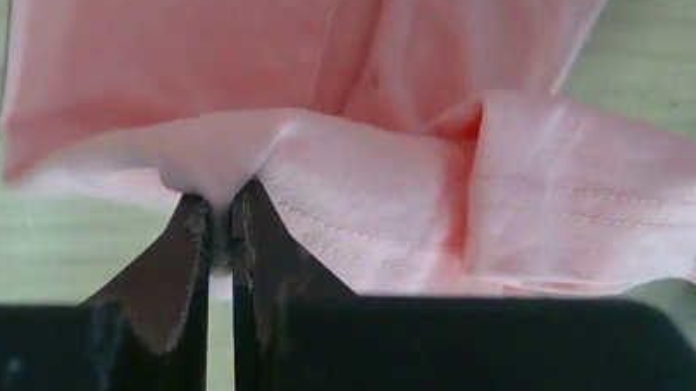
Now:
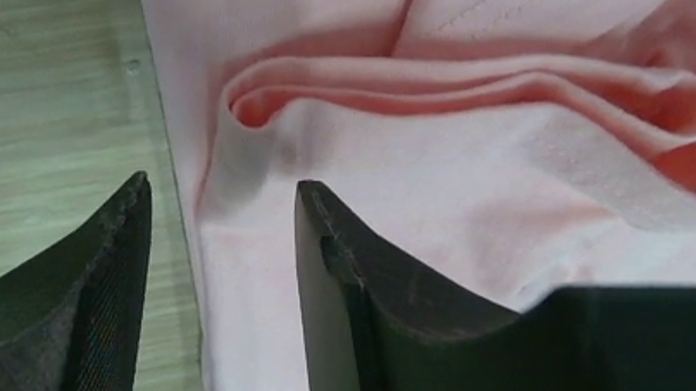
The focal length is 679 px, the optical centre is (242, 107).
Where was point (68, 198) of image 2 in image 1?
out of view
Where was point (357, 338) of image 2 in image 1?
on the gripper
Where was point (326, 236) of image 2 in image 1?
on the gripper
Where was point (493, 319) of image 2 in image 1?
on the gripper
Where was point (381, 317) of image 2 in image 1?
on the gripper
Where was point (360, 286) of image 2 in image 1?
on the gripper
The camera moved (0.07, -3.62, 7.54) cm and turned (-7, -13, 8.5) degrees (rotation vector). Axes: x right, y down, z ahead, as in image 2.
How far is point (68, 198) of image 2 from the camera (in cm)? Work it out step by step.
Match in image 1: out of view, so can't triangulate
Estimated depth ≈ 17.9 cm
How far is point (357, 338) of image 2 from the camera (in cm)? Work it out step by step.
Match in image 1: it moves with the camera, so can't triangulate
Estimated depth ≈ 8.0 cm
